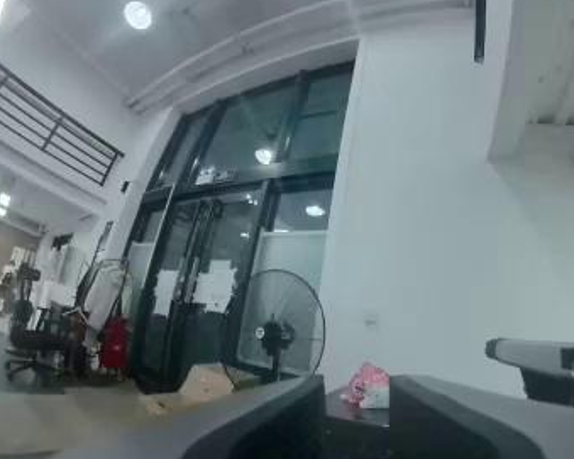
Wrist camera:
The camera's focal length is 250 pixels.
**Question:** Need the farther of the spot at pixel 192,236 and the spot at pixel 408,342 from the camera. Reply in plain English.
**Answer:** The spot at pixel 192,236 is further away.

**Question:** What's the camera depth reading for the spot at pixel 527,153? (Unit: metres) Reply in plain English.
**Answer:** Somewhere near 1.31m.

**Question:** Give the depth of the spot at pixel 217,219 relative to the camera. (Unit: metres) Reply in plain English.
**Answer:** About 3.21m.

